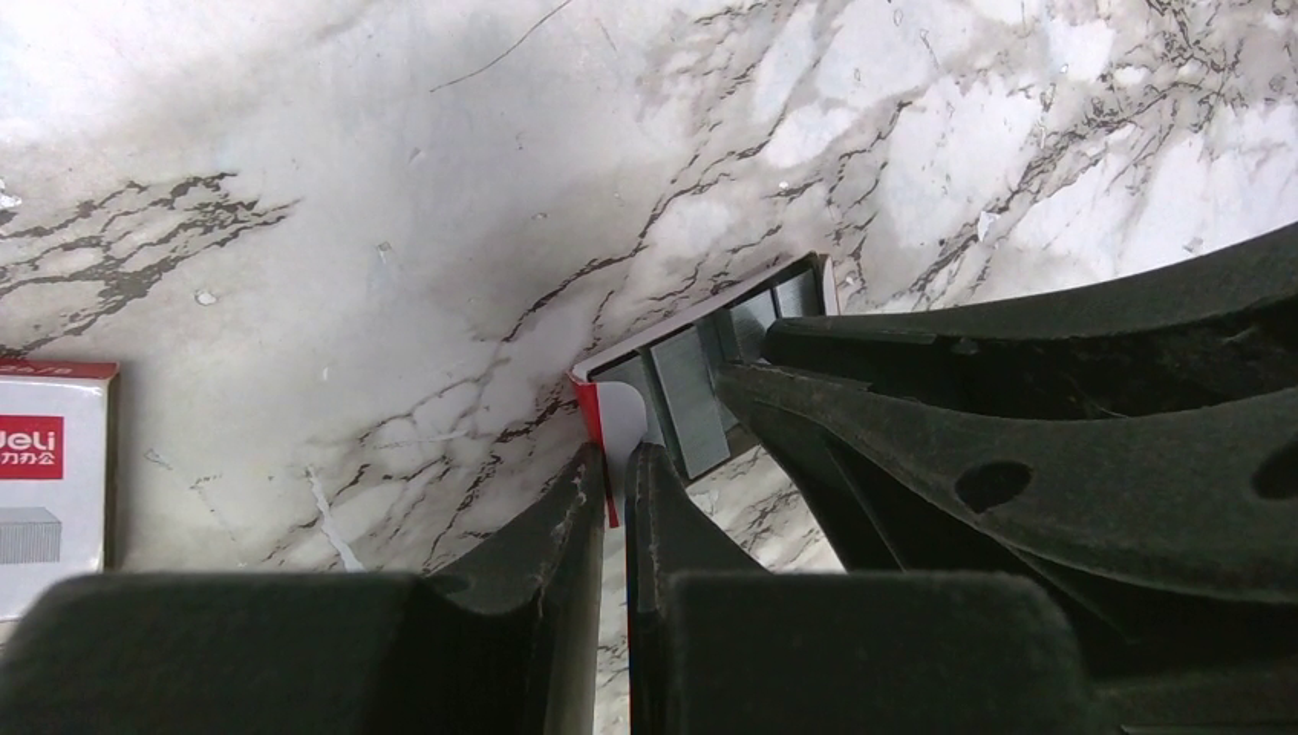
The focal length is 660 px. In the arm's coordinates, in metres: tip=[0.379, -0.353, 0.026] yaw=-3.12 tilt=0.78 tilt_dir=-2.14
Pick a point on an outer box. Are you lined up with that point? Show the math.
Outer box: pixel (55, 394)
Where the gripper would land if it went straight down: (605, 446)
Gap right in the picture: about -0.093 m
Gap up in the picture: about 0.029 m
Picture right, in the arm's axes = (cos(yaw), sin(yaw)) = (cos(-3.12), sin(-3.12)) = (-1.000, -0.022)
Picture up, in the arm's axes = (-sin(yaw), cos(yaw)) = (0.022, -1.000)
Move = gap right * picture right + gap up * picture up = -0.093 * (-1.000, -0.022) + 0.029 * (0.022, -1.000) = (0.094, -0.027) m
Goal = tip + move = (0.379, -0.353) + (0.094, -0.027) = (0.473, -0.380) m
Length of the move = sqrt(0.094^2 + (-0.027)^2) = 0.098 m
Lined up (within 0.02 m)? 0.098 >= 0.02, so no
